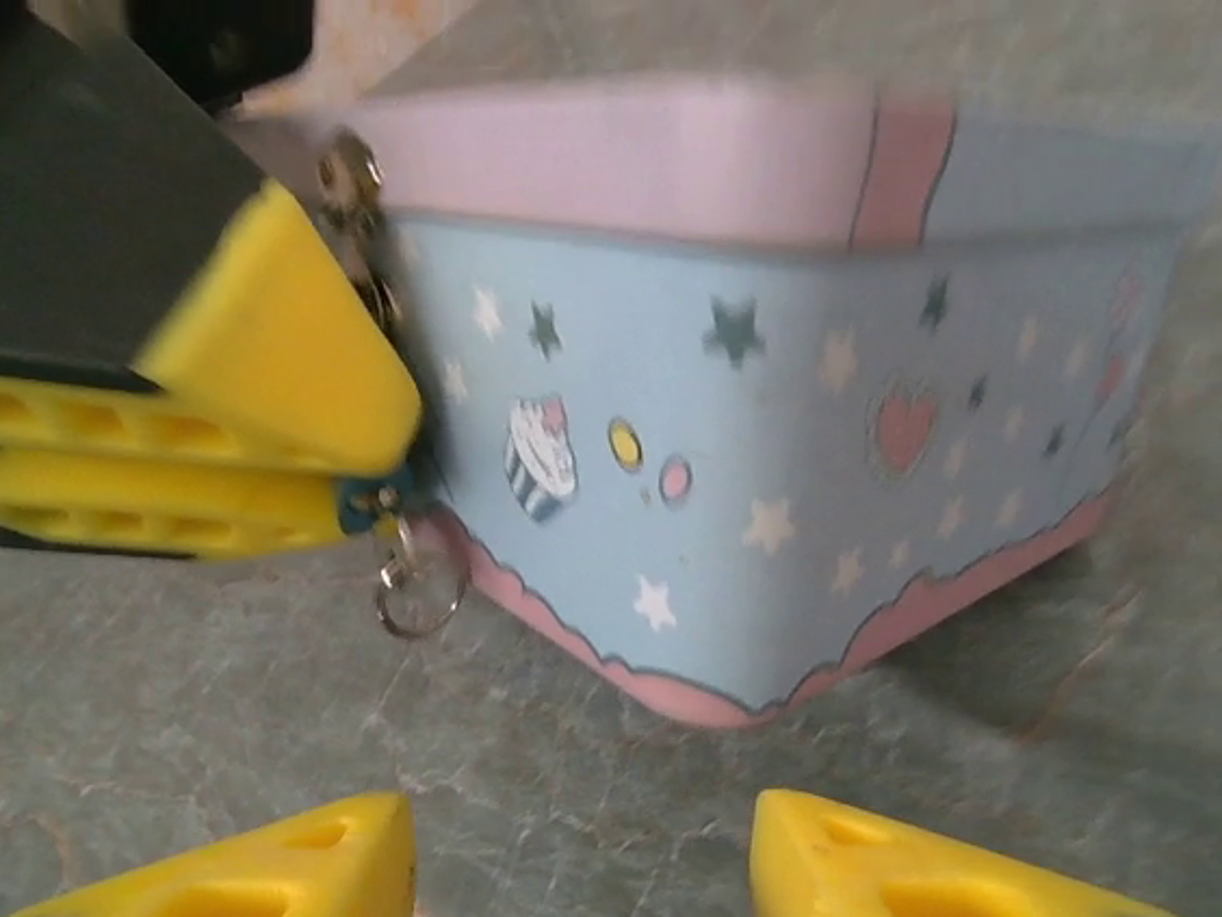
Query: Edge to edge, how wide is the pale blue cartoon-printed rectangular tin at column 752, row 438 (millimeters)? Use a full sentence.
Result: The width of the pale blue cartoon-printed rectangular tin at column 752, row 438 is 71 millimeters.
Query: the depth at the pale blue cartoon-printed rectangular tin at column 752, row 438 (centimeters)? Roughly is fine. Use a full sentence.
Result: From the lens, the pale blue cartoon-printed rectangular tin at column 752, row 438 is about 9 centimeters away.
